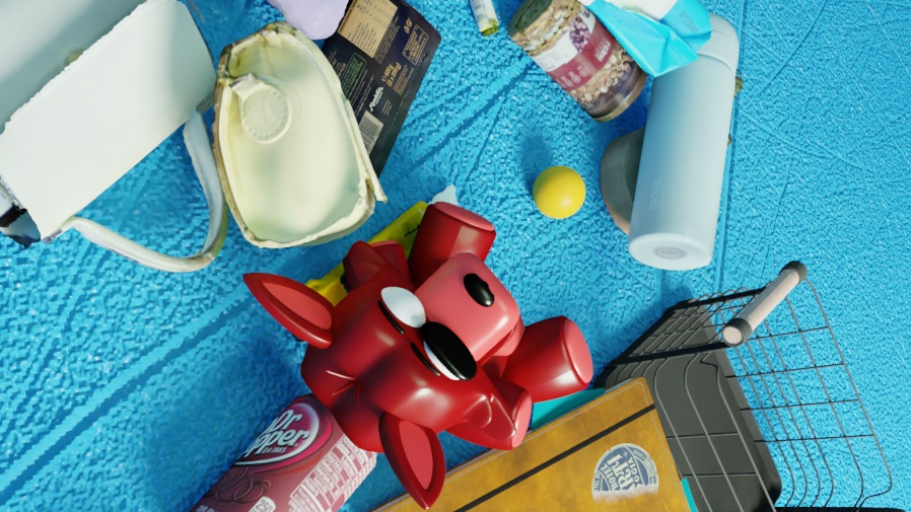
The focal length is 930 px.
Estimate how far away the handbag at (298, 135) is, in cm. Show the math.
Edges: (248, 35), (325, 242)
Actual size across the line of sight: about 12.5 cm
Apparent size = sqrt((325 - 248)^2 + (242 - 35)^2) = 221 px
Distance from the camera = focal length * actual size / apparent size = 930 * 12.5 / 221 = 52.6 cm
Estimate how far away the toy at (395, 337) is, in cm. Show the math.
Edges: (250, 272), (433, 504)
Actual size across the line of sight: about 17.4 cm
Apparent size = sqrt((433 - 250)^2 + (504 - 272)^2) = 295 px
Distance from the camera = focal length * actual size / apparent size = 930 * 17.4 / 295 = 54.9 cm
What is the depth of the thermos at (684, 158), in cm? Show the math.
Edges: (713, 14), (674, 271)
Actual size across the line of sight: about 20.8 cm
Apparent size = sqrt((713 - 674)^2 + (271 - 14)^2) = 260 px
Distance from the camera = focal length * actual size / apparent size = 930 * 20.8 / 260 = 74.4 cm
